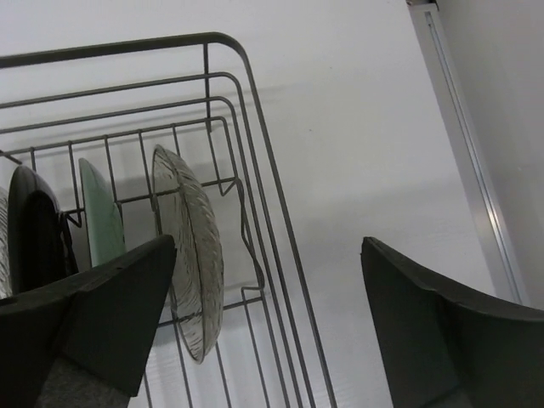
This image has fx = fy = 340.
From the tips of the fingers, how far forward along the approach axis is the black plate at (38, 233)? 0.020 m
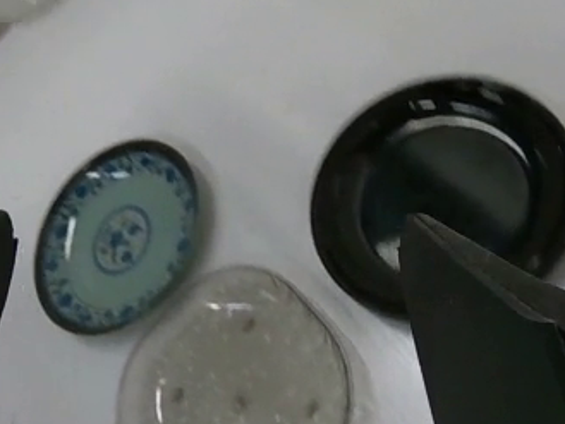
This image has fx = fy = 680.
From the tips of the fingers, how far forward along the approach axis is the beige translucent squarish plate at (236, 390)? 0.062 m
